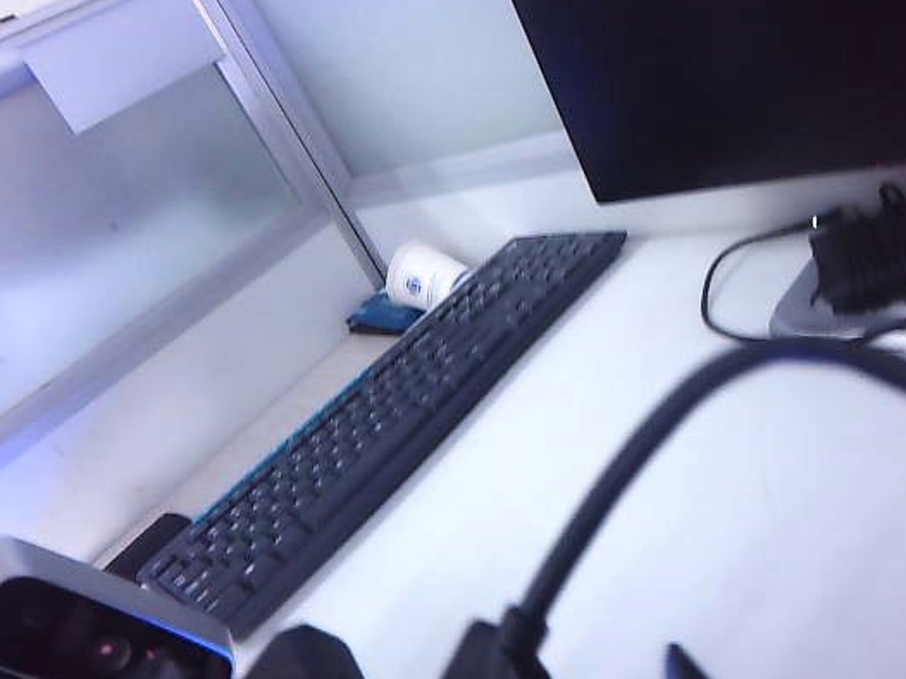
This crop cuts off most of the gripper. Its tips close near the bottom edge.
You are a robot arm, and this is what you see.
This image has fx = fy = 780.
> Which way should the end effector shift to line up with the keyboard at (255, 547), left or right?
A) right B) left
B)
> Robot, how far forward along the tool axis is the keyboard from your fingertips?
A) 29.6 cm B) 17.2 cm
A)
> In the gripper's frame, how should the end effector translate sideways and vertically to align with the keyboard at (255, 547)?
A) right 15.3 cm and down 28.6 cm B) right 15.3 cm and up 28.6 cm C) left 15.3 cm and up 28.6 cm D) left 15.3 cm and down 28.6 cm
D)
